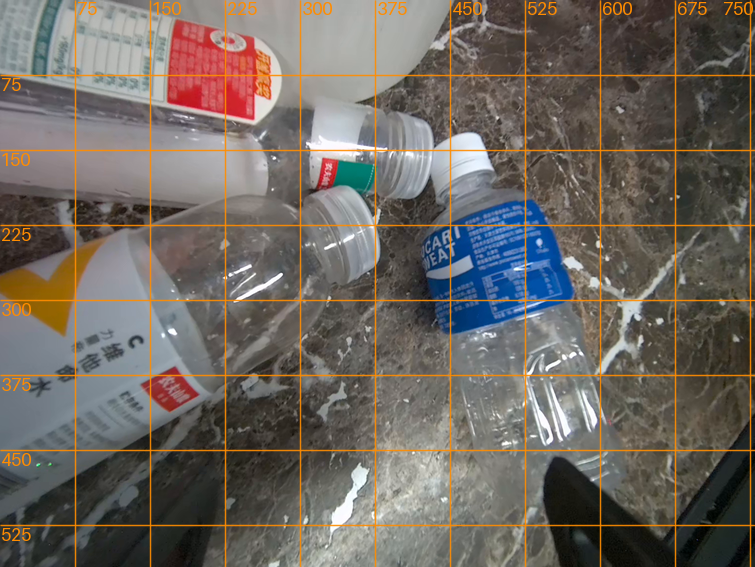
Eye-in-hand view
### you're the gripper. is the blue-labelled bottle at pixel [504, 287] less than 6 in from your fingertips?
yes

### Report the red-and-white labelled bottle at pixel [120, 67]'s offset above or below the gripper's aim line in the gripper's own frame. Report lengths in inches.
3.9 in up

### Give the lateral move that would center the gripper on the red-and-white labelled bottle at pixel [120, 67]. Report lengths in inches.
3.3 in left

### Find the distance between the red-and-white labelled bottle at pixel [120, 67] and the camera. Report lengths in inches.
4.4 in

